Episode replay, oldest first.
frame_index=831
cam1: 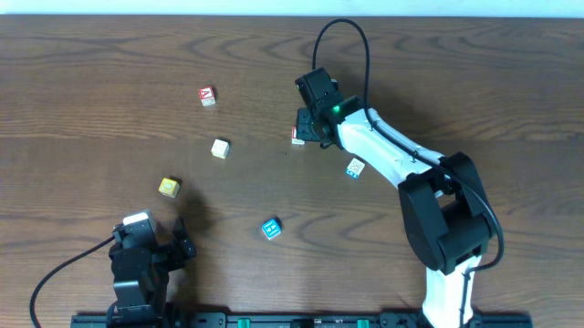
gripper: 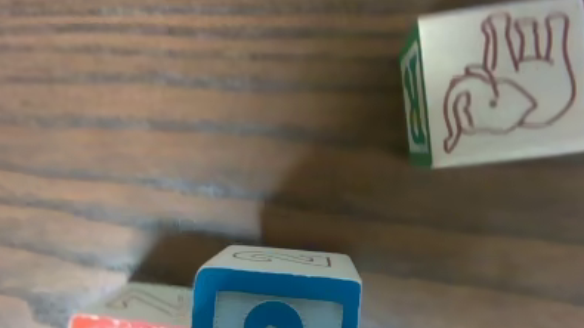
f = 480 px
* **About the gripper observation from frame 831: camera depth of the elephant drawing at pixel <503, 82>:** 0.095 m
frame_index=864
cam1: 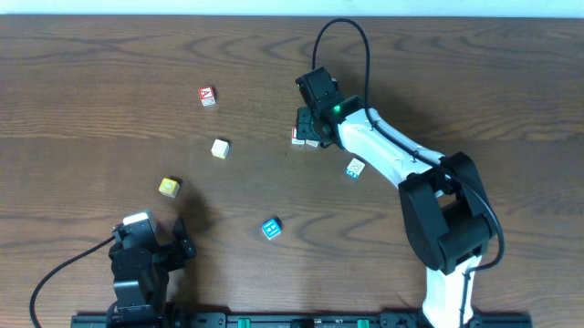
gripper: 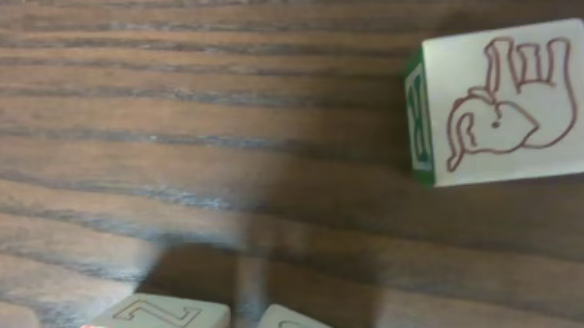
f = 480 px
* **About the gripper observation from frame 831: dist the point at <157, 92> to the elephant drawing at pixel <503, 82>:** 0.086 m
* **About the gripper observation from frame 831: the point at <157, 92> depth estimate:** 0.132 m
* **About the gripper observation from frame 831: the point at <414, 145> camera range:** 0.113 m
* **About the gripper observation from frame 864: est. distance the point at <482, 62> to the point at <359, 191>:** 0.046 m
